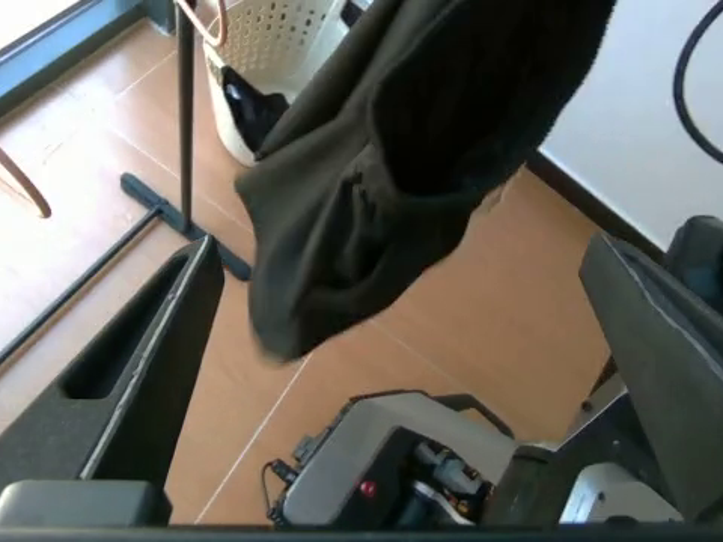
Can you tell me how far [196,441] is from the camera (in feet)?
3.520

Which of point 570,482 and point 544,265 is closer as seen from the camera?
point 570,482

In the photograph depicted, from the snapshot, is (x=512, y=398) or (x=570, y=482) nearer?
(x=570, y=482)

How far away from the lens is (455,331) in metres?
1.379

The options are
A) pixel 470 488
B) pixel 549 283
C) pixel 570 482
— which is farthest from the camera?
pixel 549 283

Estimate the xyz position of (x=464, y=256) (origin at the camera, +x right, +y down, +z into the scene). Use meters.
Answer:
(0.309, -0.043, 1.457)

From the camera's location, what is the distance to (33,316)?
1071mm

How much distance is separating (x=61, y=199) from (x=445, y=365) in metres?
1.051

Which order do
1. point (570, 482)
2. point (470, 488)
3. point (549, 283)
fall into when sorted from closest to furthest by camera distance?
point (570, 482)
point (470, 488)
point (549, 283)

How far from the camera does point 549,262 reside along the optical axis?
154.4 centimetres

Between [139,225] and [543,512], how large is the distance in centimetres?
107.8

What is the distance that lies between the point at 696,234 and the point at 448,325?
873mm

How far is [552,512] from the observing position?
425 millimetres

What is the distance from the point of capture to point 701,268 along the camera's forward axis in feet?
1.694

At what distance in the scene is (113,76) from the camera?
131.4 centimetres

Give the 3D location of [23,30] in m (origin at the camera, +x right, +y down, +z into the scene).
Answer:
(-0.861, -0.613, 1.252)

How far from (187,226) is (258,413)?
0.473 meters

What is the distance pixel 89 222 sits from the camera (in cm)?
117.4

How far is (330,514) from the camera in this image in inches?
37.67

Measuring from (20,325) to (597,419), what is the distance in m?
1.131

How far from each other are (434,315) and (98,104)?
1053 millimetres

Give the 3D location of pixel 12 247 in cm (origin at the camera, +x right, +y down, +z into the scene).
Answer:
(-78.4, -5.3, 110.7)
